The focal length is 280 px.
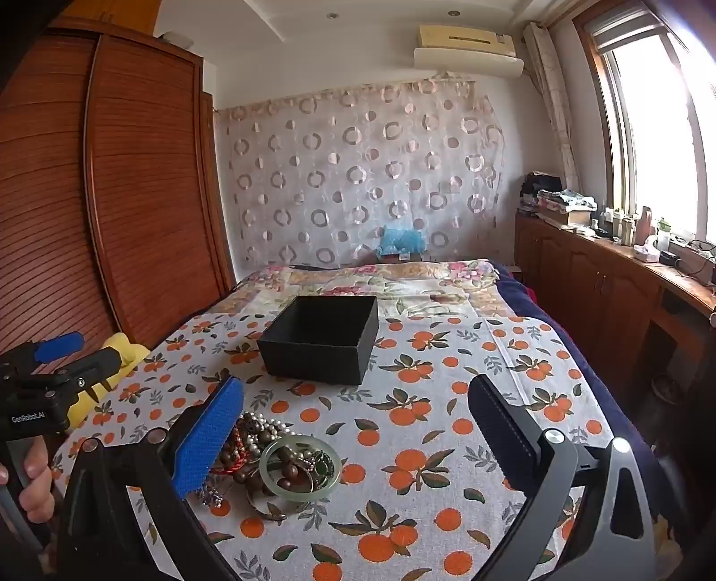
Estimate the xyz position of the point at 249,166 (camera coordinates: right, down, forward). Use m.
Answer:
(-0.903, -1.140, 1.992)

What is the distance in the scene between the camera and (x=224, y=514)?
0.538 ft

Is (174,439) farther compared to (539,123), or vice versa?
(539,123)

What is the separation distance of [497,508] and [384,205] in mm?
2135

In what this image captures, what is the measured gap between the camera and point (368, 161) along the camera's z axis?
192.6cm

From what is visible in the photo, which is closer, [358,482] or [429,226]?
[358,482]

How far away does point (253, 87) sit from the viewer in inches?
67.60

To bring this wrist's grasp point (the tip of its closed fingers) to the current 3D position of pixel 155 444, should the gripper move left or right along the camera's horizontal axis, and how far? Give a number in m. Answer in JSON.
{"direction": "left", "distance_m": 0.059}

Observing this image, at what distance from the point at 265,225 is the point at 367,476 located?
90.07 inches

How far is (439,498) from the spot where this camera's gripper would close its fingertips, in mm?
147

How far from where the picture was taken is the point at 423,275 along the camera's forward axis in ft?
4.585

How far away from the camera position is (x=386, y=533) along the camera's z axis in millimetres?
152

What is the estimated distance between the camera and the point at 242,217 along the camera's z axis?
2.180 m

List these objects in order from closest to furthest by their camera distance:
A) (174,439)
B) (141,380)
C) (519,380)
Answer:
1. (174,439)
2. (519,380)
3. (141,380)

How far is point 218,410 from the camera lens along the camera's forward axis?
8.4 centimetres

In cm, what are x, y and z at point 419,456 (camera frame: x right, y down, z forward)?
(5.7, 14.0, 21.6)

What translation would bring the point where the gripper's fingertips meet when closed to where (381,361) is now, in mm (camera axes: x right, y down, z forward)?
(32, 41, 222)

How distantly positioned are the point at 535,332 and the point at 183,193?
1412mm

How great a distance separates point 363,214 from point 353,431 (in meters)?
2.029

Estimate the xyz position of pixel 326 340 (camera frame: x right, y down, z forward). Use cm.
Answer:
(-4.6, 5.9, 41.2)

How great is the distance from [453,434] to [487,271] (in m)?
1.300

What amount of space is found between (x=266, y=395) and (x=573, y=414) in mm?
360

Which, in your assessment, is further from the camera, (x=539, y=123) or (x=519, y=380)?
(x=539, y=123)

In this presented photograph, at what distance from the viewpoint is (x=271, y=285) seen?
1409 mm

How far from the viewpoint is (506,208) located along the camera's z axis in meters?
1.915

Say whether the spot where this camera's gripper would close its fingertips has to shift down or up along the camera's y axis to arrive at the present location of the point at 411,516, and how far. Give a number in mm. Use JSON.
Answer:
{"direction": "down", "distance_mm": 131}

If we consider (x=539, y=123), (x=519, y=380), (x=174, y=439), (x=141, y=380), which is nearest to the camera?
(x=174, y=439)
